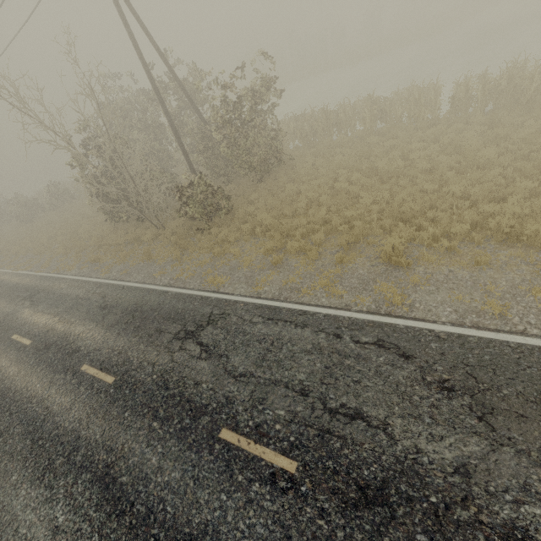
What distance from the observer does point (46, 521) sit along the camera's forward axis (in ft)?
18.5

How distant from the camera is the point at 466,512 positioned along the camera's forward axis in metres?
3.81

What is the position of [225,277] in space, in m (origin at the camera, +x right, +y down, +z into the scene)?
(-1.71, 0.27, 10.26)

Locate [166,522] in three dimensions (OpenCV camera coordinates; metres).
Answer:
(-1.89, 4.57, 4.90)

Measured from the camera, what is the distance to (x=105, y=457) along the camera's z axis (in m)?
6.20

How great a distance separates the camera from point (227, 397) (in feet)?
20.6

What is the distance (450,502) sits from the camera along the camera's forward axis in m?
3.93

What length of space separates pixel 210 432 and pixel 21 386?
7.72 metres

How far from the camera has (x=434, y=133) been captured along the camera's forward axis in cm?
1293

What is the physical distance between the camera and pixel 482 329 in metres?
5.73

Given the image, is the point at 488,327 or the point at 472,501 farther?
the point at 488,327

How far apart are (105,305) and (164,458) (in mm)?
7544

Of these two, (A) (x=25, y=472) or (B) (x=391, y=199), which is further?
(B) (x=391, y=199)

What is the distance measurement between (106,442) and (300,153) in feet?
55.1

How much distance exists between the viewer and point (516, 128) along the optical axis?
10.8m

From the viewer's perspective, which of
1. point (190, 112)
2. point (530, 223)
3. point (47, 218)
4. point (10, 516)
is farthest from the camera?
point (47, 218)

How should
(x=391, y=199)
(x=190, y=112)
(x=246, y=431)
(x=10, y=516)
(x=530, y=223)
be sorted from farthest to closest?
(x=190, y=112) → (x=391, y=199) → (x=530, y=223) → (x=10, y=516) → (x=246, y=431)

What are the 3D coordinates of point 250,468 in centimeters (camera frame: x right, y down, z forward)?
(-37, 372, 507)

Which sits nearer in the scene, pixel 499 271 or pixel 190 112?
pixel 499 271

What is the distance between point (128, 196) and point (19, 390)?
10.8m

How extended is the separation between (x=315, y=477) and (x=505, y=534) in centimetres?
257

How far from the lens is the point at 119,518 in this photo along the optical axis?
521cm
